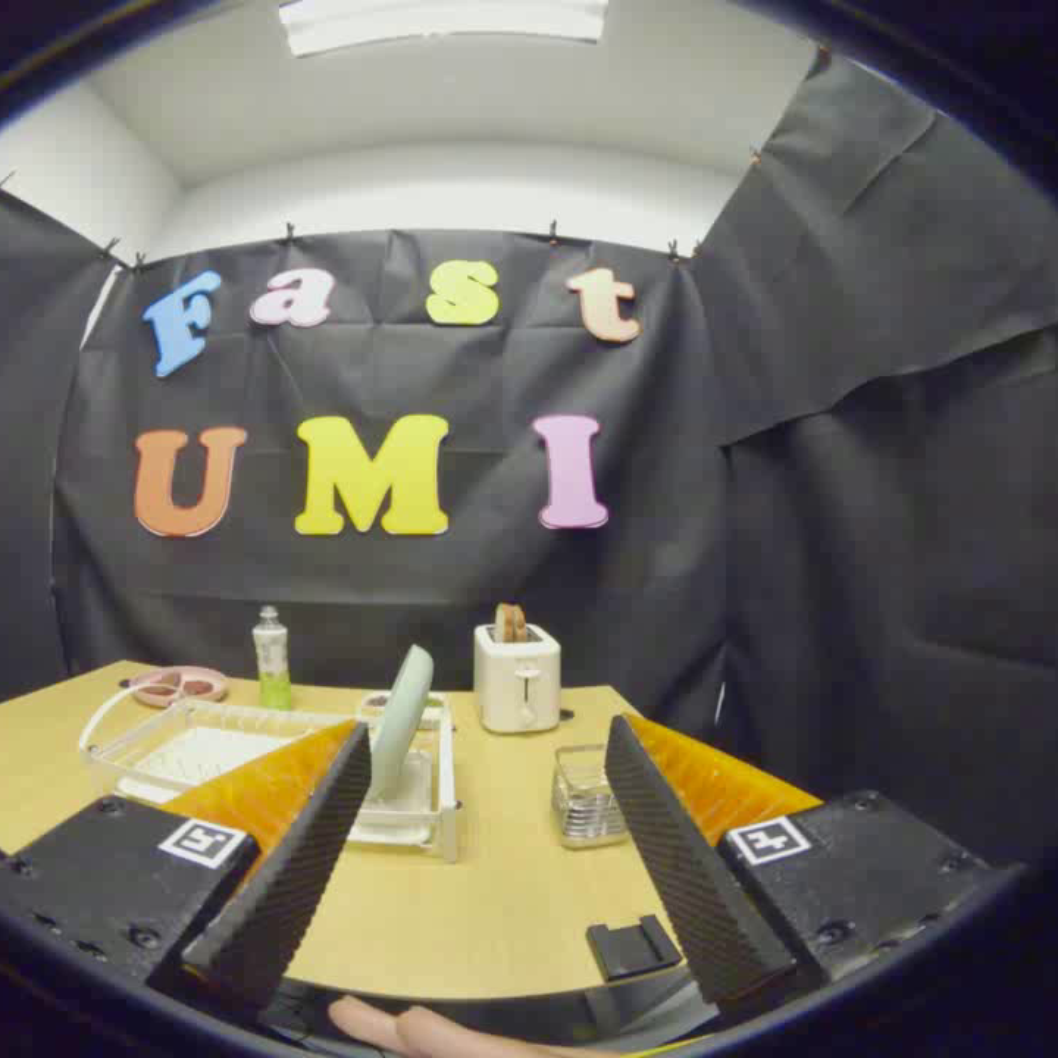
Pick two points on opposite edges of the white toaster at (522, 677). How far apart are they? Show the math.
Physical size: about 12.9 cm
Endpoints: (475, 679), (558, 677)
Size in the image = sqrt((558 - 475)^2 + (679 - 677)^2) = 83 px
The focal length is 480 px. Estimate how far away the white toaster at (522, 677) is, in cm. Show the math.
Depth = focal length * physical size / size in the image = 480 * 12.9 / 83 = 74.6 cm
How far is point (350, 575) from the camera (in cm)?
102.9
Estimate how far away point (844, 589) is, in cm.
66.2
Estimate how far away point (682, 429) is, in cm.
111.6
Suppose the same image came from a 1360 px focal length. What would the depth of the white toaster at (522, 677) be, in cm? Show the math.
Depth = focal length * physical size / size in the image = 1360 * 12.9 / 83 = 211.4 cm
